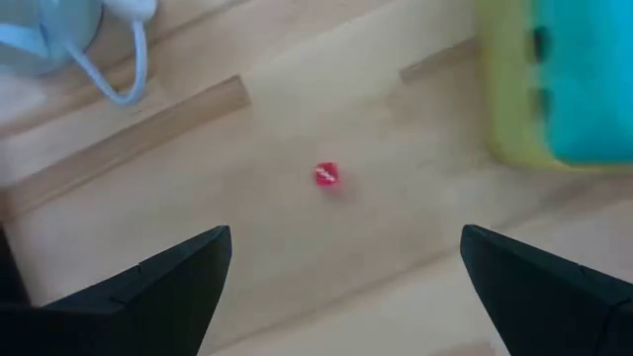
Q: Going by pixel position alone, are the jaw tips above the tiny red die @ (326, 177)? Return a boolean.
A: False.
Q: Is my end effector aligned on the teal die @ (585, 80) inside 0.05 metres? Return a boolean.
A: False
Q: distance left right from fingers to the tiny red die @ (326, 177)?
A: Left by 0.006 metres.
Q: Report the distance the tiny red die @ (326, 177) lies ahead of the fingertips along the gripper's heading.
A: 0.096 metres.
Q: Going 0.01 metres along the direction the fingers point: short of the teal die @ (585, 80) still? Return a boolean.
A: True
